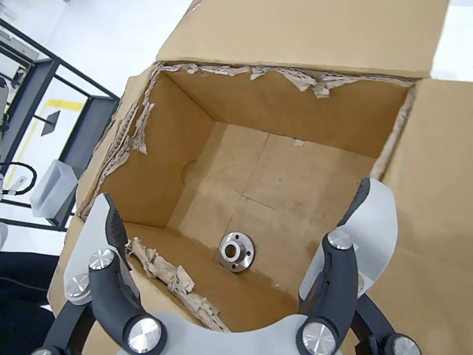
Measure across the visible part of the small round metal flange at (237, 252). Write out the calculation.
Actual size ≈ 5.2 cm
Endpoints: (218, 252), (255, 252)
Size in the image = 255 − 218 = 37 px
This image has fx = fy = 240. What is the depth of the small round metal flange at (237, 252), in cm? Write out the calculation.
Distance from the camera = focal length × actual size ÷ size in the image = 240 × 5.2 ÷ 37 = 33.7 cm
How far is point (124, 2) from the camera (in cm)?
249.9
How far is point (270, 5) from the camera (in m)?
0.244
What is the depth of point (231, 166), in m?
0.396
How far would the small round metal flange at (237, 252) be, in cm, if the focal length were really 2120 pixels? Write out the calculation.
Distance from the camera = focal length × actual size ÷ size in the image = 2120 × 5.2 ÷ 37 = 297.9 cm
